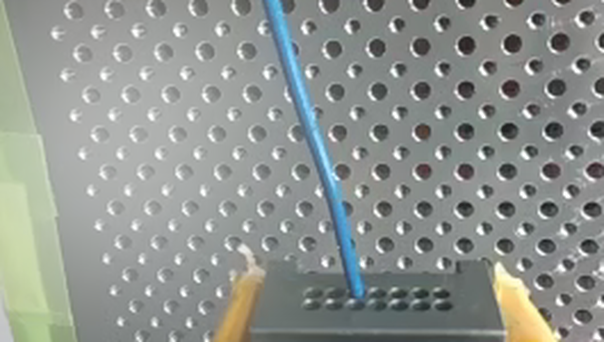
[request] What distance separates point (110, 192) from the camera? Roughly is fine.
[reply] 37 cm
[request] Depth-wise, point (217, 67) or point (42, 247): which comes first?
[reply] point (217, 67)
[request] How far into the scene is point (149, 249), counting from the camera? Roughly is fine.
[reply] 38 cm
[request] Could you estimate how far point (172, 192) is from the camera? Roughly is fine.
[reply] 36 cm
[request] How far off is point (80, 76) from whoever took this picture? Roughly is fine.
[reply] 35 cm
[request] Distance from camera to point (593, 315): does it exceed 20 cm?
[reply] yes
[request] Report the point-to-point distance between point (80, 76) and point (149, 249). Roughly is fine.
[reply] 10 cm
